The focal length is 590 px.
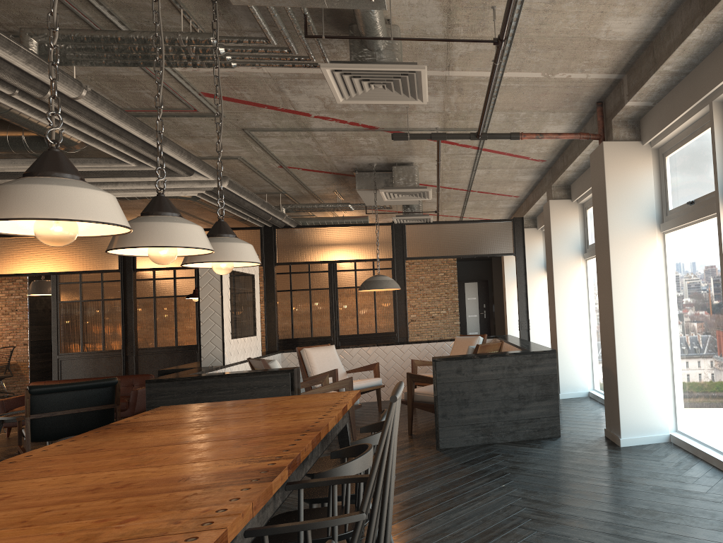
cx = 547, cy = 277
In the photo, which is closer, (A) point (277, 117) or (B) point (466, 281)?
(A) point (277, 117)

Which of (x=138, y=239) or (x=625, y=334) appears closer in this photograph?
(x=138, y=239)

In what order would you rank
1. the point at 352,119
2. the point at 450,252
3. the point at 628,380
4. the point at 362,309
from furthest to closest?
the point at 362,309
the point at 450,252
the point at 352,119
the point at 628,380

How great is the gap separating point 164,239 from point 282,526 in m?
1.26

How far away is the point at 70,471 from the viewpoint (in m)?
2.00

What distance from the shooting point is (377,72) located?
3.54 m

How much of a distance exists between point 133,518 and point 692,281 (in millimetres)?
4036

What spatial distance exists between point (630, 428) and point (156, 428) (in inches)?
138

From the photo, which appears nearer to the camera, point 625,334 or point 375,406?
point 625,334

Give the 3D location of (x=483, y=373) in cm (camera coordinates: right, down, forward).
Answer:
(-60, 90, 548)

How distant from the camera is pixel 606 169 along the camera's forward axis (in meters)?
5.19

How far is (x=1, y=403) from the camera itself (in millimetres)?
7336

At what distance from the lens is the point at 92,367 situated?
31.3ft

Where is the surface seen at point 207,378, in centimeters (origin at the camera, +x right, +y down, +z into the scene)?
(-292, 87, 505)

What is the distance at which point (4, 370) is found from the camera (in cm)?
1249

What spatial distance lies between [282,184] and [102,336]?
4557 mm

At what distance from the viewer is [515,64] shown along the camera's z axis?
449cm

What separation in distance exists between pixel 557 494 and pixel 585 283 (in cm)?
436

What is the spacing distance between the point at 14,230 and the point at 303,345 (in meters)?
8.91

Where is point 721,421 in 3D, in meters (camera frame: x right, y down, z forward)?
(1.30, 1.08, 4.41)

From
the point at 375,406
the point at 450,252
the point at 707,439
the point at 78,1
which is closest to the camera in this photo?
the point at 78,1

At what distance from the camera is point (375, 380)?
754 cm

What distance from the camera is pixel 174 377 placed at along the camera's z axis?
5001 mm
